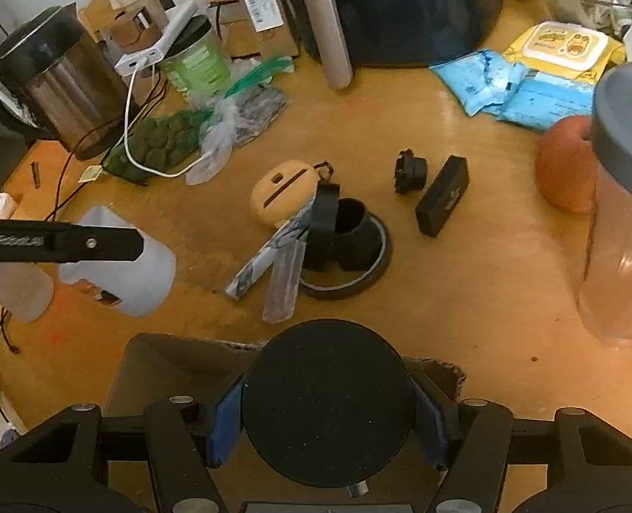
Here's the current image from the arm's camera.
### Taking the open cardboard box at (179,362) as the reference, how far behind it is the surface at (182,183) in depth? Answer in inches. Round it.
8 inches

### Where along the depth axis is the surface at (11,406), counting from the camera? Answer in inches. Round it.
17 inches

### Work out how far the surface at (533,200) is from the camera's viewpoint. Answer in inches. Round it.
14 inches

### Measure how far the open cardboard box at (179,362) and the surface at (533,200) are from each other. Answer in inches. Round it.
13 inches

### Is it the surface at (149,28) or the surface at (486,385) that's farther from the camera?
the surface at (149,28)

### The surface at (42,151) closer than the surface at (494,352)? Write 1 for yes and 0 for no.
0

